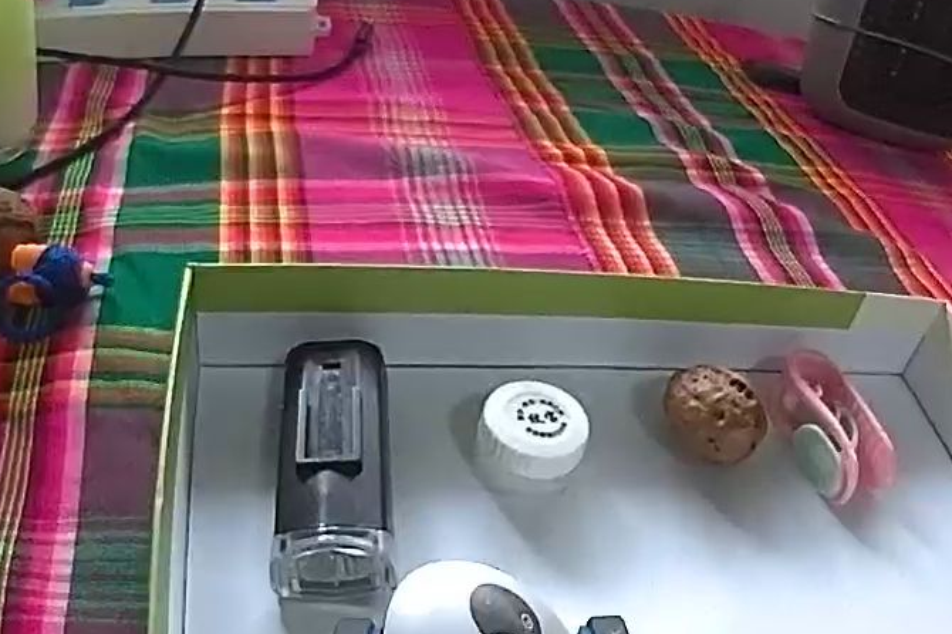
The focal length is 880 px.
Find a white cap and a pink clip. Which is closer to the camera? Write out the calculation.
White cap: at (533, 428), depth ≈ 21.4 cm
Pink clip: at (834, 434), depth ≈ 23.6 cm
Comparison: 21.4 < 23.6
Closer: white cap
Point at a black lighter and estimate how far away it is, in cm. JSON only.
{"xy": [328, 466], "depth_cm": 19.0}
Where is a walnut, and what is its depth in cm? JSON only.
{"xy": [711, 412], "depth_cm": 22.6}
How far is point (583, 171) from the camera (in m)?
0.342
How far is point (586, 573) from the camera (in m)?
0.210
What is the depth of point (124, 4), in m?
0.351
